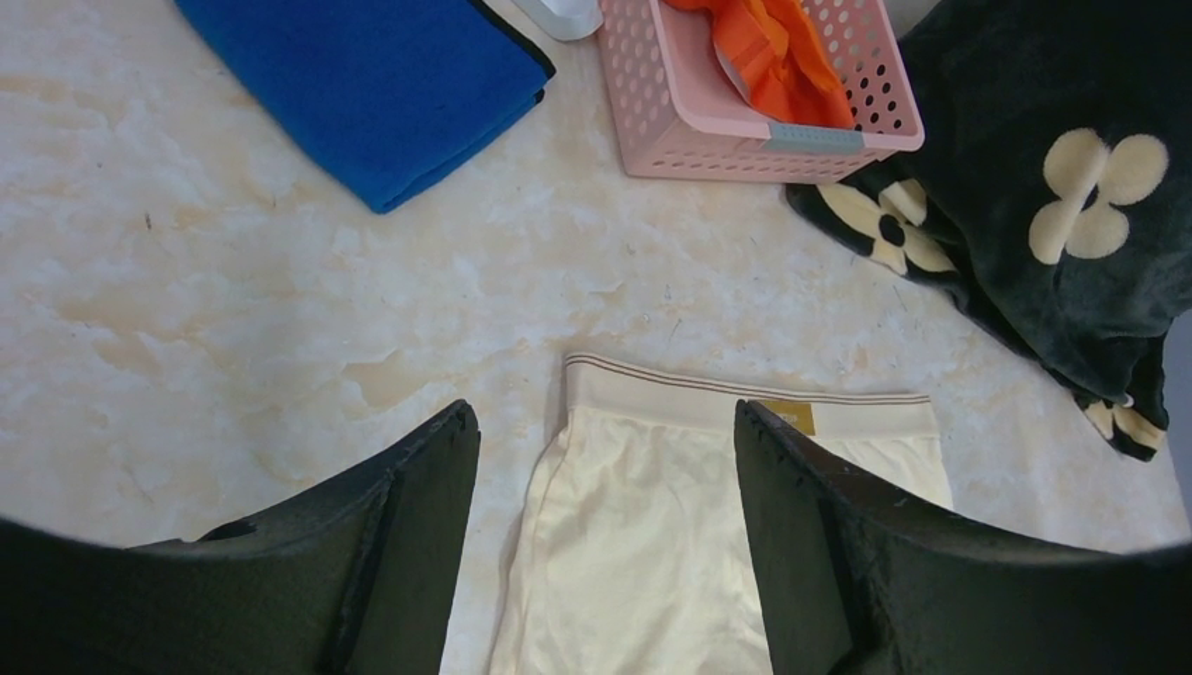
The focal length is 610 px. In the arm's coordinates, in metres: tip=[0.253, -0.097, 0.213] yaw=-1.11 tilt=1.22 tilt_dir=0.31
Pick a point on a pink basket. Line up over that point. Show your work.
Pink basket: pixel (693, 134)
Spot straight below the gripper: (459, 481)
Gap right in the picture ≈ 0.105 m
Gap up in the picture ≈ 0.193 m
Picture right, in the arm's axes = (cos(yaw), sin(yaw)) = (cos(-1.11), sin(-1.11)) = (0.445, -0.896)
Picture up, in the arm's axes = (-sin(yaw), cos(yaw)) = (0.896, 0.445)
Move = gap right × picture right + gap up × picture up = 0.105 × (0.445, -0.896) + 0.193 × (0.896, 0.445) = (0.220, -0.008) m
Goal = tip + move = (0.253, -0.097) + (0.220, -0.008) = (0.473, -0.105) m
Distance to move = √(0.220² + (-0.008)²) = 0.220 m
Lined up before the move (within 0.02 m)? 0.220 ≥ 0.02, so no
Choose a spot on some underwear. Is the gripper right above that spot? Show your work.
Underwear: pixel (631, 601)
Spot straight below the gripper: (459, 481)
Gap right in the picture ≈ 0.102 m
Gap up in the picture ≈ -0.063 m
Picture right, in the arm's axes = (cos(yaw), sin(yaw)) = (cos(-1.11), sin(-1.11)) = (0.445, -0.896)
Picture up, in the arm's axes = (-sin(yaw), cos(yaw)) = (0.896, 0.445)
Move = gap right × picture right + gap up × picture up = 0.102 × (0.445, -0.896) + (-0.063) × (0.896, 0.445) = (-0.011, -0.119) m
Goal = tip + move = (0.253, -0.097) + (-0.011, -0.119) = (0.242, -0.216) m
Distance to move = √((-0.011)² + (-0.119)²) = 0.120 m
Lined up (within 0.02 m)? 0.120 ≥ 0.02, so no
